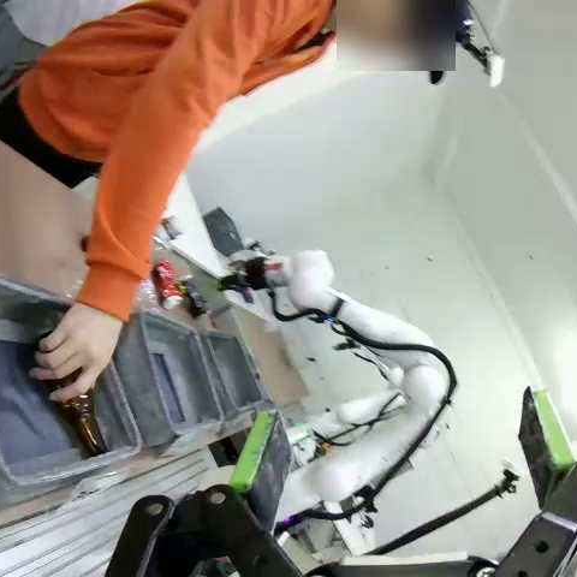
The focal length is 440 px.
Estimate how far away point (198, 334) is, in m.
1.02
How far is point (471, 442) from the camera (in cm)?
359.2
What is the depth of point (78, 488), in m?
0.43
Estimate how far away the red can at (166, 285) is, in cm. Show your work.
True size ≈ 12.5 cm
Edge pixels: (159, 262), (174, 307)
Apparent size = √((174 - 159)² + (307 - 262)²) = 47 px
Depth = focal length · true size / apparent size = 440 · 12.5 / 47 = 117.0 cm
